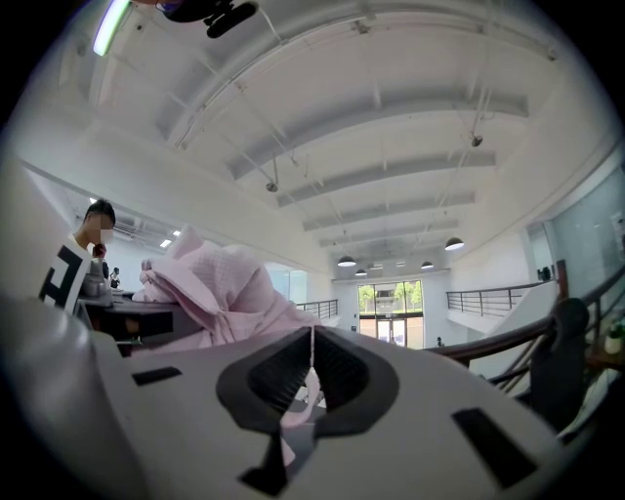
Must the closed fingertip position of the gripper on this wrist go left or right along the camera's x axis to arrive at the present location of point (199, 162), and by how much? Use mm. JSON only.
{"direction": "left", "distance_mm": 2037}

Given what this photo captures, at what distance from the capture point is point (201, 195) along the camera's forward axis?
6.992 ft

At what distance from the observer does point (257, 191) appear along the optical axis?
10.710 feet

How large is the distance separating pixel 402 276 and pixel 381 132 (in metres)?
5.528

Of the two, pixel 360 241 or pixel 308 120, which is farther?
pixel 360 241

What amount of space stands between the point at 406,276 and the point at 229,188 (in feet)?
22.537

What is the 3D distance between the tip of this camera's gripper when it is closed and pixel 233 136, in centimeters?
293.5

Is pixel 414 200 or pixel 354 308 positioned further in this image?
pixel 354 308

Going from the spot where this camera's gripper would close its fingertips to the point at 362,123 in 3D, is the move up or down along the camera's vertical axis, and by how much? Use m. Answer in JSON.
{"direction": "up", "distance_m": 1.862}

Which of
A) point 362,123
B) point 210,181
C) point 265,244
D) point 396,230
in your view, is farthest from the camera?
point 396,230

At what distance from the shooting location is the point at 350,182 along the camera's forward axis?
3.141 meters

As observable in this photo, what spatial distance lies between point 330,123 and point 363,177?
149.4 cm

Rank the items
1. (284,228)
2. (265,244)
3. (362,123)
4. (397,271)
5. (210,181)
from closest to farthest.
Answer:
(362,123), (210,181), (265,244), (284,228), (397,271)

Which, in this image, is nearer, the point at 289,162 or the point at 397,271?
the point at 289,162

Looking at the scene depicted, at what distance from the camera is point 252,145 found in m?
2.140

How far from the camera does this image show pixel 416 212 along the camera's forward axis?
396.6 centimetres

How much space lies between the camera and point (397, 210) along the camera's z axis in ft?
12.941

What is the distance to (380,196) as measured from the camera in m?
3.701

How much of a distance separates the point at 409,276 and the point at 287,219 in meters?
5.449

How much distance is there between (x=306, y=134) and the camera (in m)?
1.977

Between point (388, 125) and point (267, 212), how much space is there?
10.462ft

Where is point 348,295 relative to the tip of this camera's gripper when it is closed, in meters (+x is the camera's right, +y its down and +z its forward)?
(1.492, 1.837, 6.078)

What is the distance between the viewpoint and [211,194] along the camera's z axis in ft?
7.571

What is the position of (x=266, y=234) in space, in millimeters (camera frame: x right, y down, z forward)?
(-1183, -423, 3547)

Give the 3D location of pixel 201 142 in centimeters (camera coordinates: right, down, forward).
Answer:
(-187.4, -183.7, 176.9)

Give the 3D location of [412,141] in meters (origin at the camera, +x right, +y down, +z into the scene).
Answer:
(1.803, -2.029, 2.023)

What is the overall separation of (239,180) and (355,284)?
5721mm
